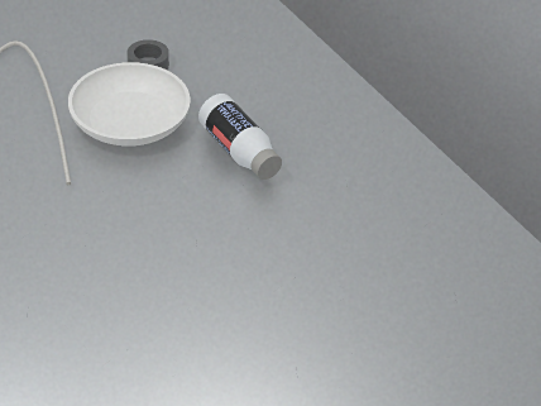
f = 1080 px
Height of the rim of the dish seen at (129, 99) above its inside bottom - 0.024 m
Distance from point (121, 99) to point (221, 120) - 0.139 m
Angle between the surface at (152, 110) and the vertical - 90°
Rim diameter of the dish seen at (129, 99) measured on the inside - 0.123 m
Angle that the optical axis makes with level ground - 44°
